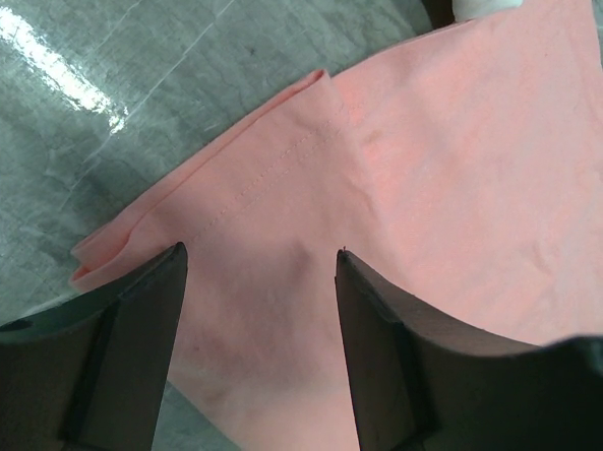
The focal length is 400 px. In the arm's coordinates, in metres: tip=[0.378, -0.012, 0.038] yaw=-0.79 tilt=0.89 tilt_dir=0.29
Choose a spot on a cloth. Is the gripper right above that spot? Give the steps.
Cloth: at (445, 158)
Spot straight below the gripper: (234, 244)
Offset right in the picture ≈ 0.125 m
Offset up in the picture ≈ 0.038 m
Picture right, in the arm's axes = (cos(yaw), sin(yaw)) = (cos(-0.79), sin(-0.79)) = (0.704, -0.710)
Picture up, in the arm's axes = (-sin(yaw), cos(yaw)) = (0.710, 0.704)
Move = offset right × picture right + offset up × picture up = 0.125 × (0.704, -0.710) + 0.038 × (0.710, 0.704) = (0.115, -0.062) m
Target = tip + move = (0.378, -0.012) + (0.115, -0.062) = (0.493, -0.074) m
Length of the move = √(0.115² + (-0.062)²) = 0.131 m
Lined up (within 0.02 m)? 0.131 ≥ 0.02, so no
